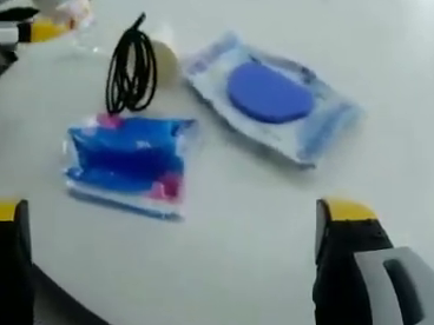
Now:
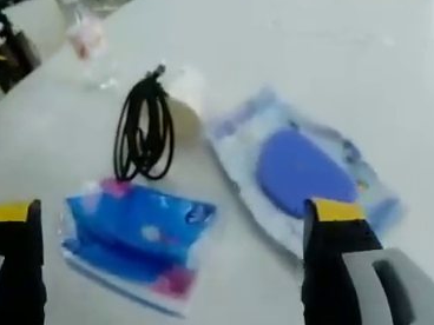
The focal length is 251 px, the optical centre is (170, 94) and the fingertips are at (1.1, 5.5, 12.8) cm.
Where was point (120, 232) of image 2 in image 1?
[117, 147]
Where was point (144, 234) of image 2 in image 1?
[137, 145]
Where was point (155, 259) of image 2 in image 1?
[148, 165]
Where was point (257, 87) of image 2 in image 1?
[222, 33]
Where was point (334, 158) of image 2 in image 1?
[293, 80]
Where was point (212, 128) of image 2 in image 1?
[187, 67]
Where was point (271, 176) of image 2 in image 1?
[240, 95]
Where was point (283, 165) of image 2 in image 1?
[250, 88]
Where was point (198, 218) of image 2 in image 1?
[181, 129]
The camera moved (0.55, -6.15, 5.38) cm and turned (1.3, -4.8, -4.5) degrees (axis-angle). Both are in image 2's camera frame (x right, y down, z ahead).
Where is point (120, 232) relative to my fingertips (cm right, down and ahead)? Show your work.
Same point in image 1: (117, 147)
Lens distortion: too large to triangulate
Depth: about 17.7 cm
Right of the camera: about -4.0 cm
Down from the camera: about 11.2 cm
From the fingertips = (right, down, depth) - fingertips = (-4.0, 11.2, 17.7) - (1.1, 5.5, 12.8) = (-5.1, 5.7, 4.9) cm
Is that point where the fingertips would close? no
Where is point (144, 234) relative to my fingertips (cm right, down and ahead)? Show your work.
Same point in image 1: (137, 145)
Lens distortion: too large to triangulate
Depth: about 17.6 cm
Right of the camera: about -2.0 cm
Down from the camera: about 11.2 cm
From the fingertips = (right, down, depth) - fingertips = (-2.0, 11.2, 17.6) - (1.1, 5.5, 12.8) = (-3.1, 5.7, 4.8) cm
Is that point where the fingertips would close? no
